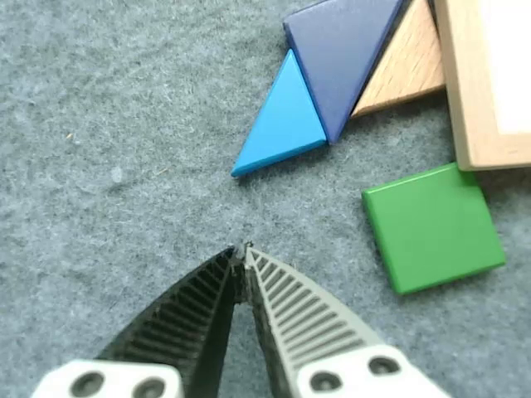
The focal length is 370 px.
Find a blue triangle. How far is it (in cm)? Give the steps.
Pixel: (286, 120)
Edge pixels: (259, 112), (324, 142)
Apparent span = √((324 − 259)² + (142 − 112)²) = 72 px
Real span ≈ 2.4 cm
Depth = focal length × real span / apparent span = 370 × 2.4 / 72 = 12.3 cm
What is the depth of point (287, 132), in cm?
12.5
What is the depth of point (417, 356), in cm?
12.5
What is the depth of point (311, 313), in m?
0.091
